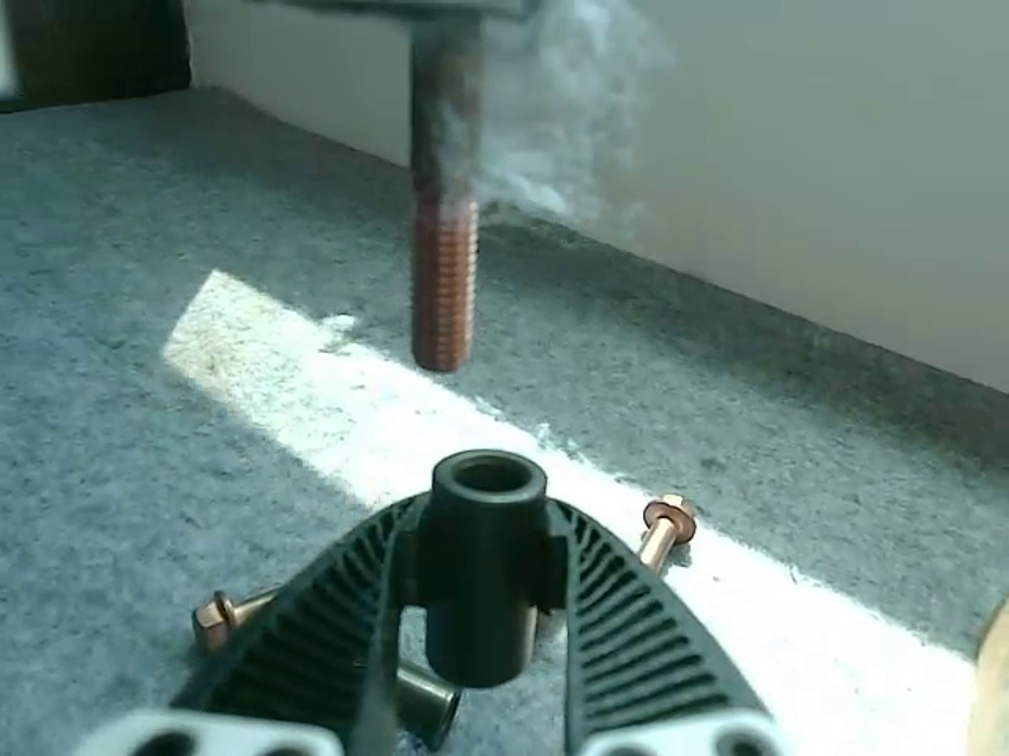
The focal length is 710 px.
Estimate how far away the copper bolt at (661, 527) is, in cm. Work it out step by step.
Actual span ≈ 1.7 cm
Edge pixels: (645, 510), (678, 544)
Span in the image = √((678 − 645)² + (544 − 510)²) = 47 px
Distance from the camera = focal length × actual span / span in the image = 710 × 1.7 / 47 = 25.7 cm
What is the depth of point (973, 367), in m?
0.394
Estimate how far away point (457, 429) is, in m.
0.305
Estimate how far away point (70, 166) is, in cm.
48.0
